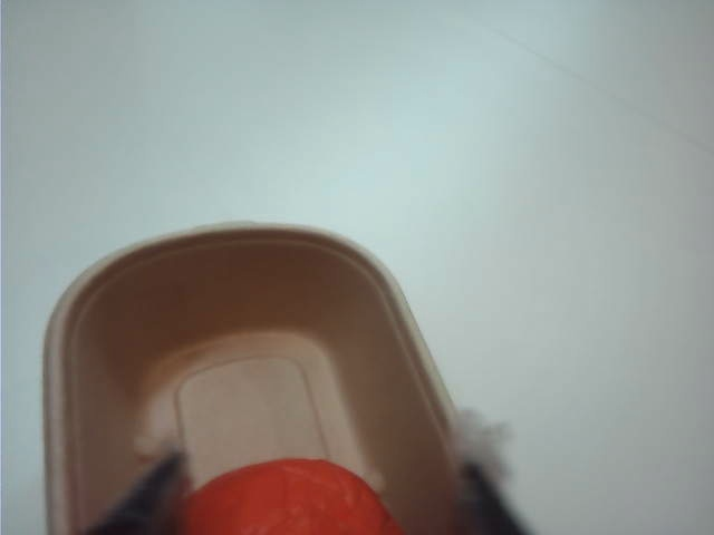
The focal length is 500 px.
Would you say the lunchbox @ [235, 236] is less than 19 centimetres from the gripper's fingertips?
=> yes
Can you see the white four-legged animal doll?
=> no
